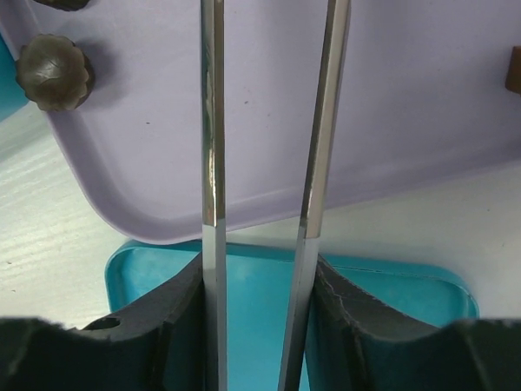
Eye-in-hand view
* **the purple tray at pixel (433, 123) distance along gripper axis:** 3.7 centimetres
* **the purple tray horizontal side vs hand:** right
